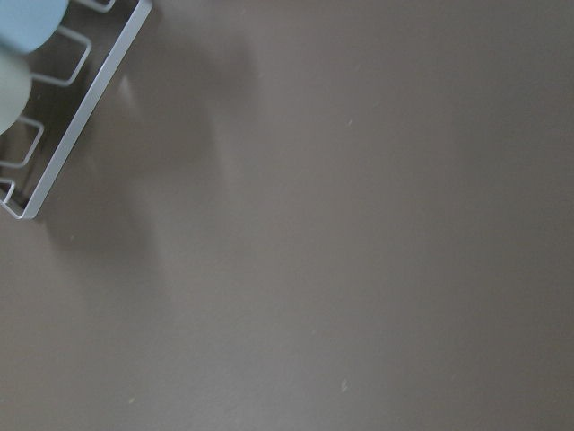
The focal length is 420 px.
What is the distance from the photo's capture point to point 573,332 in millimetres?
263

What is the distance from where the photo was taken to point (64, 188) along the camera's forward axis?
1.232 ft

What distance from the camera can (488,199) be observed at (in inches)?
10.84

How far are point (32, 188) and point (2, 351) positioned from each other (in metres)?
0.163

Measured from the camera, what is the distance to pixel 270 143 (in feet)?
1.043

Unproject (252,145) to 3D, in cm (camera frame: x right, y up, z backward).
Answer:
(-2.7, 5.6, -32.2)

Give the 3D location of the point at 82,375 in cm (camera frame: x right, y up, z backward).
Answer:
(-18.5, -14.2, -37.4)

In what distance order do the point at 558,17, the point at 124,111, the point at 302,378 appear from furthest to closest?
the point at 124,111 → the point at 302,378 → the point at 558,17

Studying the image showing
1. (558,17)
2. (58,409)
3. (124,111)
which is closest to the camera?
(558,17)

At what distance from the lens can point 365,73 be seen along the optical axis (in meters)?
0.296

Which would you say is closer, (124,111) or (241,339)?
(241,339)

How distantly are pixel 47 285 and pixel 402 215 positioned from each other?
0.322m

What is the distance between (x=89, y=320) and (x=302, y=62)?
28.5cm

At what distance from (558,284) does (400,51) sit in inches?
7.29

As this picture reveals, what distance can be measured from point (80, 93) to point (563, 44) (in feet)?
1.212

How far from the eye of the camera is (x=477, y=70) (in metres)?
0.275

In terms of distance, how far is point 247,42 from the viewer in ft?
1.055

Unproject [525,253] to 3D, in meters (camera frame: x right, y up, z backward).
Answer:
(0.154, -0.023, -0.270)

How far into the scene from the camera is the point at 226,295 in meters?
0.332

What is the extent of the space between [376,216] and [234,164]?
0.116 meters

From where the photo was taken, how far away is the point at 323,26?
0.304 m

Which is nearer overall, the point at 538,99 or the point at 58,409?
the point at 538,99

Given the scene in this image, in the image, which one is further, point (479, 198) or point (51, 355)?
point (51, 355)
